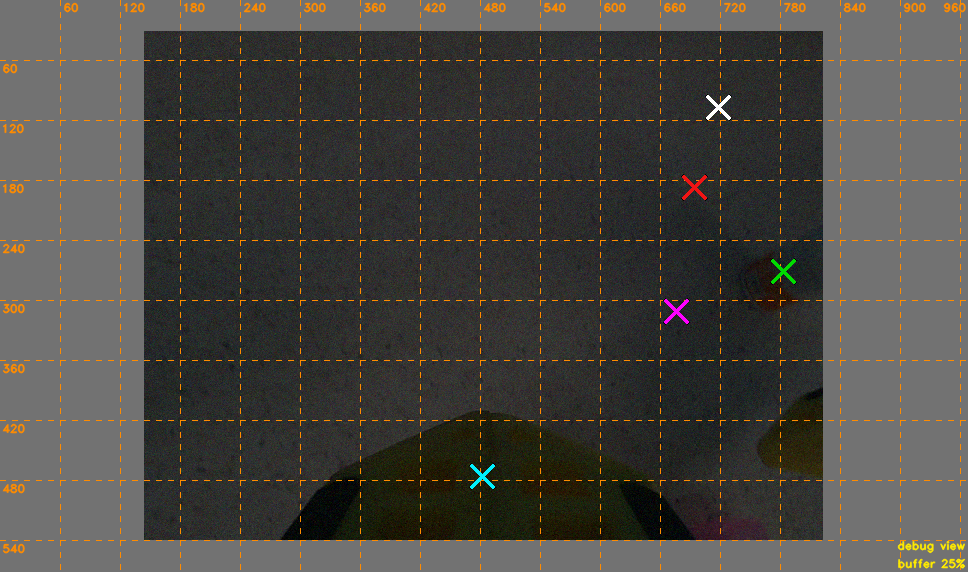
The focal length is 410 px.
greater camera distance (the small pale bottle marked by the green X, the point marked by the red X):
the point marked by the red X
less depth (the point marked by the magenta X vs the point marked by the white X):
the point marked by the magenta X
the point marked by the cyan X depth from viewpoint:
6 cm
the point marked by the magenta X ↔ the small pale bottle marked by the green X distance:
7 cm
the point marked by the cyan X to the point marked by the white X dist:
42 cm
